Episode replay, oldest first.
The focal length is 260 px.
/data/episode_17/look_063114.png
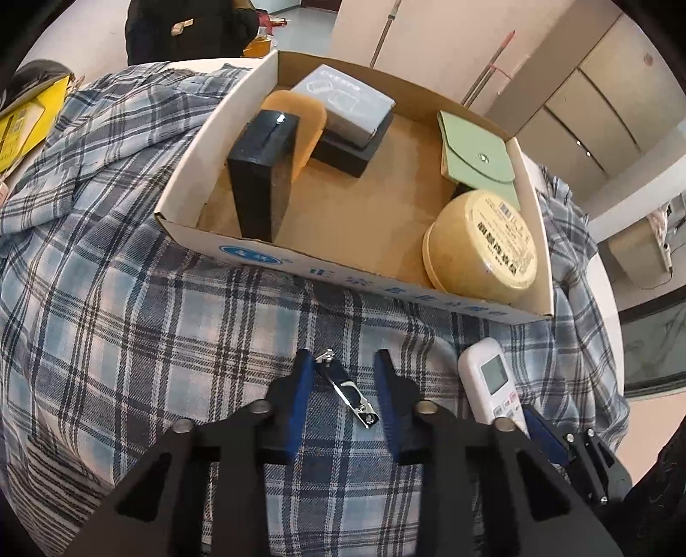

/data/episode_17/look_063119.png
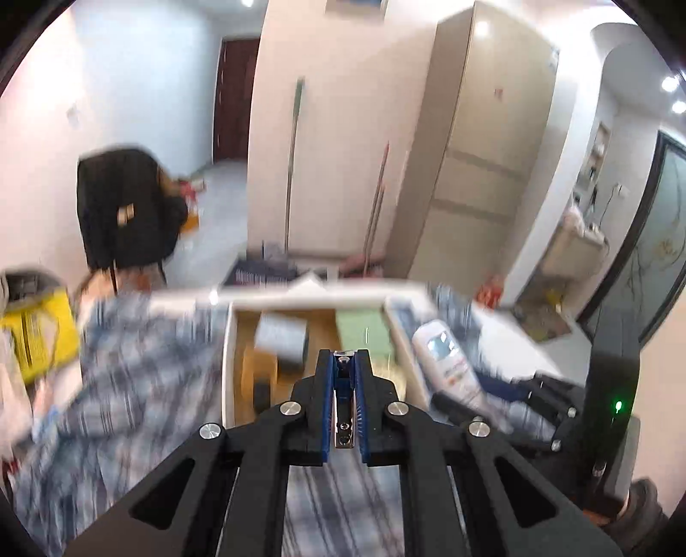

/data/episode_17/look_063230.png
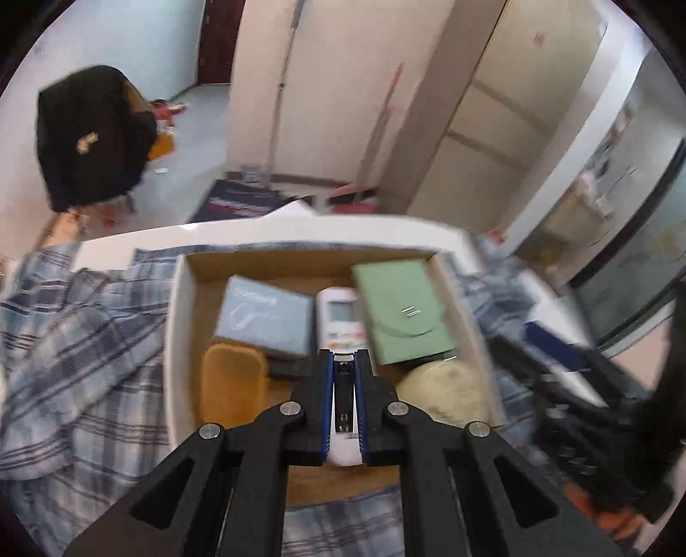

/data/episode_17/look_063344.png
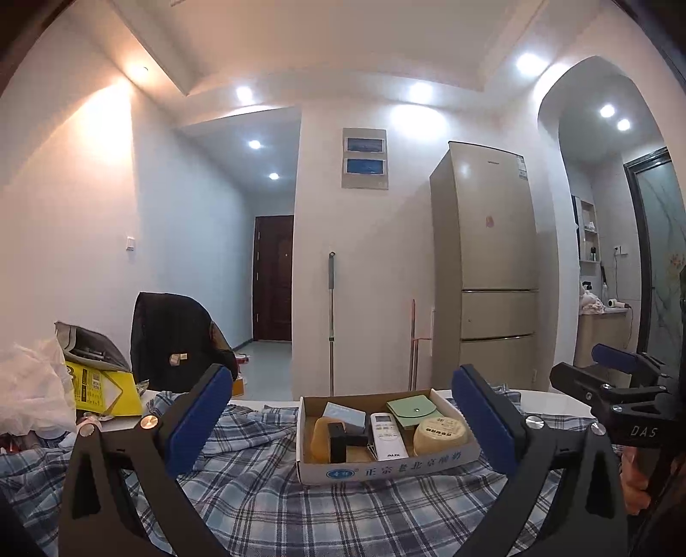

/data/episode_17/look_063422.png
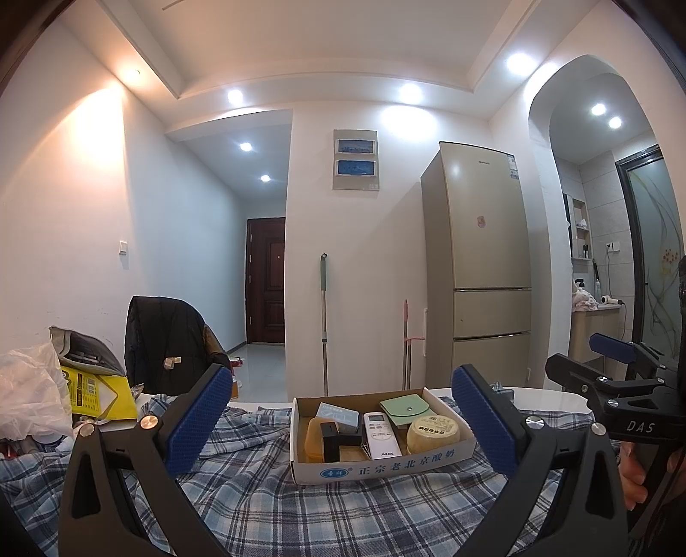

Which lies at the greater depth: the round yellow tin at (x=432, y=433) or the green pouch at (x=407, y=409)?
green pouch
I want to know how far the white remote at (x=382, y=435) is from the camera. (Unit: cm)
34.0
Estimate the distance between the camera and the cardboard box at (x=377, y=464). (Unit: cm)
25.2
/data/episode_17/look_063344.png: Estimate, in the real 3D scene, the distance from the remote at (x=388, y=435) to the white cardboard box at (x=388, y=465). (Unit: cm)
9.0
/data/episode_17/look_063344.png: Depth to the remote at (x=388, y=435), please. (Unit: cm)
33.7
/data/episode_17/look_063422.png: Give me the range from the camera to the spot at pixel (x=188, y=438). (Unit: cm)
6.9
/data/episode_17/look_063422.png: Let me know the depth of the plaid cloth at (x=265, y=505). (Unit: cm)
19.8
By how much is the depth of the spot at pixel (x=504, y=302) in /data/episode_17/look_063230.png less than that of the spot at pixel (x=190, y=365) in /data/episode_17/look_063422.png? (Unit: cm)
91.4
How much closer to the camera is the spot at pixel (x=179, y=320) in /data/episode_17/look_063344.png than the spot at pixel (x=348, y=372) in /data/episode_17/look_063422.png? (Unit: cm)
45.1
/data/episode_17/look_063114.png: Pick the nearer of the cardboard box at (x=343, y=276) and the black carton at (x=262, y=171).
black carton
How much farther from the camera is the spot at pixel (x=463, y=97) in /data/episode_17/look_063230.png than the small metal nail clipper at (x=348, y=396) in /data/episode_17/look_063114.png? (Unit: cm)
58.2
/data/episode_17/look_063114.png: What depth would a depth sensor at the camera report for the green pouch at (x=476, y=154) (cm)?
16.9
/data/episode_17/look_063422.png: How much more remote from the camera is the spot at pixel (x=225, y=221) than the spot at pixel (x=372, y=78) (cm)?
204.2
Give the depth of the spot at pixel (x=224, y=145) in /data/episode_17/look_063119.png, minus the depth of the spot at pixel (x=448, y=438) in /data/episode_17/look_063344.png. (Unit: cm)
313.4
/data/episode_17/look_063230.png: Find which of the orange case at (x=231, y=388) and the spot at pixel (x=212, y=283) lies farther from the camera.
spot at pixel (x=212, y=283)
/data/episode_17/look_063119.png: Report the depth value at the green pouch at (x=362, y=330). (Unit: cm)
37.3
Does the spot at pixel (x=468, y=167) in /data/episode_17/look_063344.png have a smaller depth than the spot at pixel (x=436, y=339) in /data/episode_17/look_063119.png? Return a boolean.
false
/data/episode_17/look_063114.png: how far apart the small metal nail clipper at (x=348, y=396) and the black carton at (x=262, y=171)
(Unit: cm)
11.3
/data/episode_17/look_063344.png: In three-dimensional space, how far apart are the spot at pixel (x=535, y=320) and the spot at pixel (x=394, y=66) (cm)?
187.6
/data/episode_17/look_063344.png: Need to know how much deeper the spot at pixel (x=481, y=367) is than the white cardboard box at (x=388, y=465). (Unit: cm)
95.0
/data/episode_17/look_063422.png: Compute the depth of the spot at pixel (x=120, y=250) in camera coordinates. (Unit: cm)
142.0
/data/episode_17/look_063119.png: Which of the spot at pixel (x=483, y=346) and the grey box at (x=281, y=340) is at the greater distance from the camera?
spot at pixel (x=483, y=346)
